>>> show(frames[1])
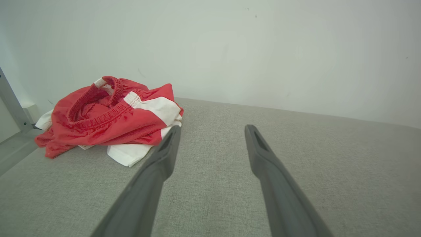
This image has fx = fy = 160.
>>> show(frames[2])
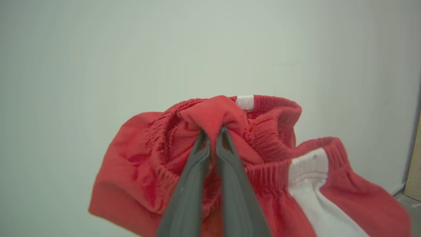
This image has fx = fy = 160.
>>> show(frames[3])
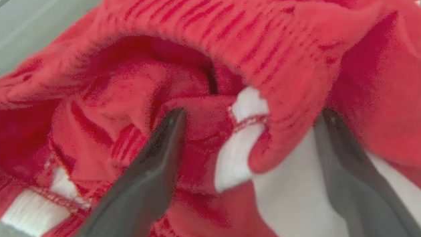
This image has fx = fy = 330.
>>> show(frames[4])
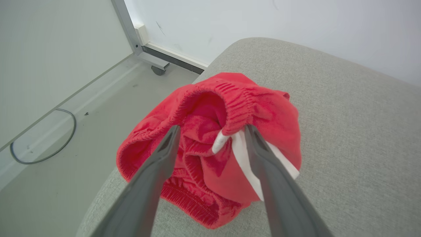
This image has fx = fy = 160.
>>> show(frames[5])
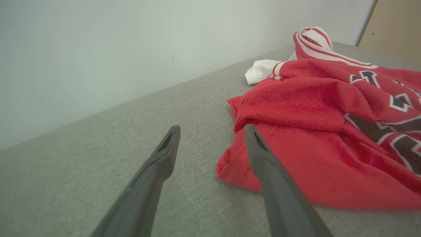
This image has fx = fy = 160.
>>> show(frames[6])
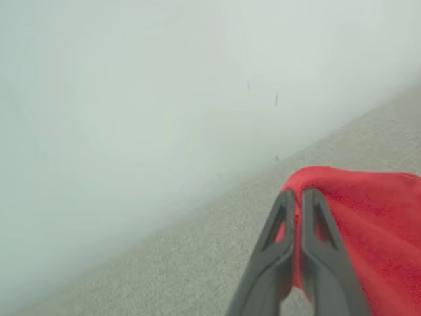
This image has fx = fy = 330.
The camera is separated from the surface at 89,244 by 47.2 cm.
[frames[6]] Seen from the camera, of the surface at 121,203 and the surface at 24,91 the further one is the surface at 121,203.
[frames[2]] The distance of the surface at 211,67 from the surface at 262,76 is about 16.6 cm.
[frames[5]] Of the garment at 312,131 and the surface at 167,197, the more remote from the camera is the garment at 312,131.
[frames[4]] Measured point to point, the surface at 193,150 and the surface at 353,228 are 18.3 cm apart.
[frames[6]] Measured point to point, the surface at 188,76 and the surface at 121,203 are 18.5 cm apart.
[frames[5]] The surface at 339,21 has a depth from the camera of 74.9 cm.
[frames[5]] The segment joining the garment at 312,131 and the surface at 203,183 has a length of 12.5 cm.
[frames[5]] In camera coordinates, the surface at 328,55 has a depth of 22.6 cm.
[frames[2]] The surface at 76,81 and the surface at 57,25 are 11.8 cm apart.
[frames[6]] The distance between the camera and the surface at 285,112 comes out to 48.5 cm.
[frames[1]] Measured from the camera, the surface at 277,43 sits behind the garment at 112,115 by 27.4 cm.
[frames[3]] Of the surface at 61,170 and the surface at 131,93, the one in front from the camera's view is the surface at 131,93.
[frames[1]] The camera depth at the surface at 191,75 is 62.0 cm.
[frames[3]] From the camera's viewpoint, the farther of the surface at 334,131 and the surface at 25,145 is the surface at 25,145.
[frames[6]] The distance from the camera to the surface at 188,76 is 42.8 cm.
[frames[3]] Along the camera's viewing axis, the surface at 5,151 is 13.0 cm out.
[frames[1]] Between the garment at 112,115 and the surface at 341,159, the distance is 43.0 cm.
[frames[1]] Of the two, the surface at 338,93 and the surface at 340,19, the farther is the surface at 338,93.
